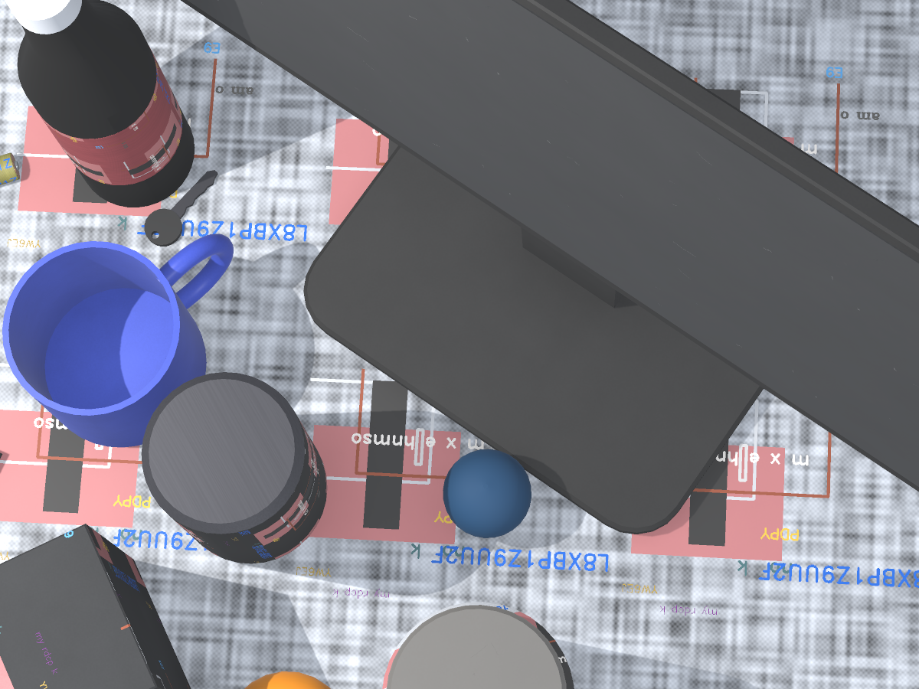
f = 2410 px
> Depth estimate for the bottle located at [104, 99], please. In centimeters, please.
It's roughly 108.1 centimeters from the lens.
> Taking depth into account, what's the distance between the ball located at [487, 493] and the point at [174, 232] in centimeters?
roughly 21.6 centimeters
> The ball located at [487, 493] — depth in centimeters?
114.2 centimeters, roughly.
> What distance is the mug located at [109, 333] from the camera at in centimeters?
About 120.8 centimeters.
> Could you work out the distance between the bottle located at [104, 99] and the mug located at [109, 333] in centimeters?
They're about 16.5 centimeters apart.
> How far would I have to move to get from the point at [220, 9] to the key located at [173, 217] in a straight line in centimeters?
Around 14.4 centimeters, point to point.
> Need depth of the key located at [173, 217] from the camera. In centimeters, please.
It's roughly 122.0 centimeters from the lens.
